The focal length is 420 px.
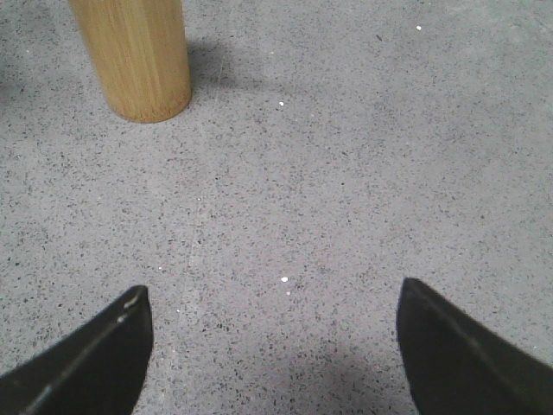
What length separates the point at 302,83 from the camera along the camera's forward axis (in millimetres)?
428

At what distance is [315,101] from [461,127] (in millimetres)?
142

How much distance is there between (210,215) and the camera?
0.337 m

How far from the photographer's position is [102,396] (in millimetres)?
85

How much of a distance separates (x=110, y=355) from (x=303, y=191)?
0.912ft

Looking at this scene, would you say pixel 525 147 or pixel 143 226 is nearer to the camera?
pixel 143 226

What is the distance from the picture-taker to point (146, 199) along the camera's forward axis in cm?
34.1

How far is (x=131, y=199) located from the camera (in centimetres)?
34.0

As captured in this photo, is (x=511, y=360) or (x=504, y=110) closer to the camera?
(x=511, y=360)

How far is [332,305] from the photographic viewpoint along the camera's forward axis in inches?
12.01

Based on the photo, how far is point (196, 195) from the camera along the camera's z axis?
0.346 metres

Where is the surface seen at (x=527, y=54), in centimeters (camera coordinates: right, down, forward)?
(28.5, -16.1, 48.2)

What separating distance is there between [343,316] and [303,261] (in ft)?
0.160

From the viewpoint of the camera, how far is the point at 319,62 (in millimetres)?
447

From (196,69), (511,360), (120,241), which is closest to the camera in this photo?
(511,360)

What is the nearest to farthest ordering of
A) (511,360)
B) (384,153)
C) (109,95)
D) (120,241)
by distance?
(511,360)
(120,241)
(109,95)
(384,153)

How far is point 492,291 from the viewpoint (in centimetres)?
32.0

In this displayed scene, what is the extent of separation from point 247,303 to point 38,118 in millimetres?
249

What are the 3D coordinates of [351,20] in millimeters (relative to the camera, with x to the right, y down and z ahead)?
(89, -203, 491)

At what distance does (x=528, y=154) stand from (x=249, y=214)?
0.879 feet

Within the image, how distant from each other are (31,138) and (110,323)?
33.1cm

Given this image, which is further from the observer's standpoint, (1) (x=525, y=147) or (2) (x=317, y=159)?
(1) (x=525, y=147)

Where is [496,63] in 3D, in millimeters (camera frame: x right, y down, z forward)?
(243, -146, 468)
